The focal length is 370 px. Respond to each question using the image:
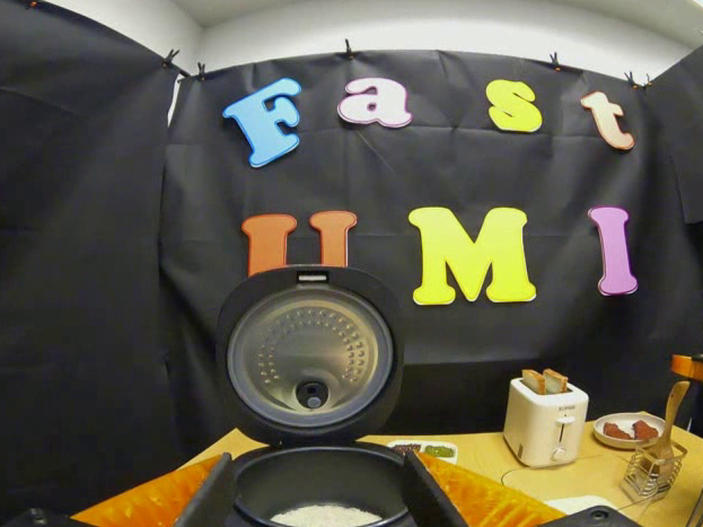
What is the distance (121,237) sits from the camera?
2.788 feet

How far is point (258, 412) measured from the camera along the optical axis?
13.08 inches

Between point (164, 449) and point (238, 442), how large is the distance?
326 mm

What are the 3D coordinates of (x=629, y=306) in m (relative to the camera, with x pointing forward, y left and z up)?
(0.784, -0.786, -0.106)

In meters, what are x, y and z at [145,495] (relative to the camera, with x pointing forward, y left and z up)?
(0.085, 0.072, -0.091)

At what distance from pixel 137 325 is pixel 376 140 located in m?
0.91

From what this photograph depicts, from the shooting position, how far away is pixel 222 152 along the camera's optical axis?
3.527ft

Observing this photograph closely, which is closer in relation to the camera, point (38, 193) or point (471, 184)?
point (38, 193)

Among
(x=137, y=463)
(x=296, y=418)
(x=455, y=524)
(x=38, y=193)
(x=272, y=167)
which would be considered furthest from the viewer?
(x=272, y=167)

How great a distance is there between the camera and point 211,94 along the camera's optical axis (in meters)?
1.13

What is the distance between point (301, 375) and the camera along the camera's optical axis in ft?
1.15

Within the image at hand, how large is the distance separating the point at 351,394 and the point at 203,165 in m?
1.00

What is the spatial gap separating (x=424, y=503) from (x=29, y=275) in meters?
0.91

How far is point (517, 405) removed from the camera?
61.4 centimetres

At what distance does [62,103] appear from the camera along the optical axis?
2.140 ft

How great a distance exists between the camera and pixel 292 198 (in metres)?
1.01

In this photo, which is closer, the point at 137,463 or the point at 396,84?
the point at 137,463

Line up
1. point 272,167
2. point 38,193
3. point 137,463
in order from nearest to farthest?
point 38,193
point 137,463
point 272,167

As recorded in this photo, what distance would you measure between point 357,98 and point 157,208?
0.74 m

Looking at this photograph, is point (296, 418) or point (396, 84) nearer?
point (296, 418)

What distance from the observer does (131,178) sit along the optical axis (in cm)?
89.9

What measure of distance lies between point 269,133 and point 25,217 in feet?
2.54

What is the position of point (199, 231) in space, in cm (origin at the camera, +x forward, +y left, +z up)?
(100.4, 45.0, 11.6)
